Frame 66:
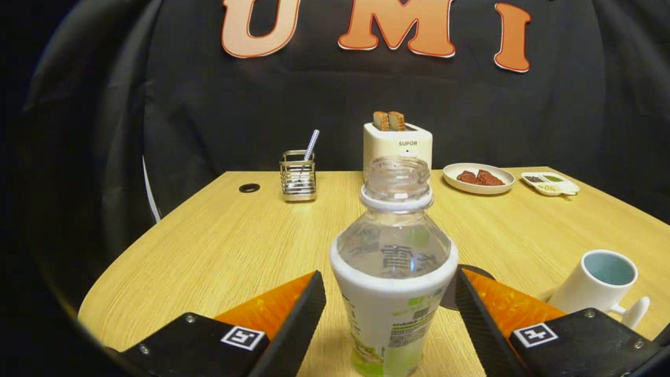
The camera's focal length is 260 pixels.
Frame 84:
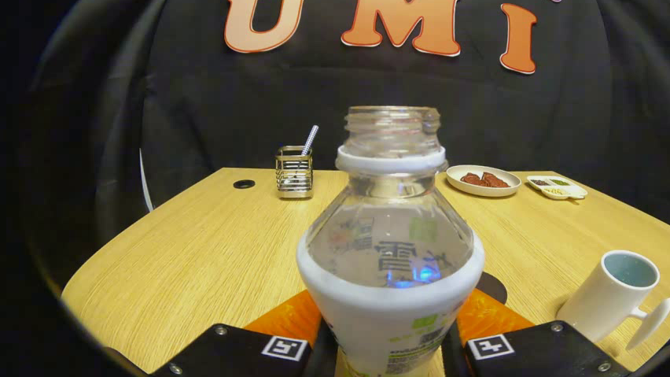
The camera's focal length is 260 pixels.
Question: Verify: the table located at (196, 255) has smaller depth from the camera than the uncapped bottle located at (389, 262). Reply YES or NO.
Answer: NO

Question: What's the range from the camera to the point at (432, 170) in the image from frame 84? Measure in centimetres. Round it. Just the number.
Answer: 7

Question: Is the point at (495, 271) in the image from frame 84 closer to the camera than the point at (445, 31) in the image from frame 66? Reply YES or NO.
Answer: YES

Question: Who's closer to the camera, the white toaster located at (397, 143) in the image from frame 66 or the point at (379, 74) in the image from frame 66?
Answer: white toaster located at (397, 143) in the image from frame 66

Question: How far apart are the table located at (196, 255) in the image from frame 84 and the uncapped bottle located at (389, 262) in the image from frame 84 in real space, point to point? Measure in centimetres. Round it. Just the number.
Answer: 34

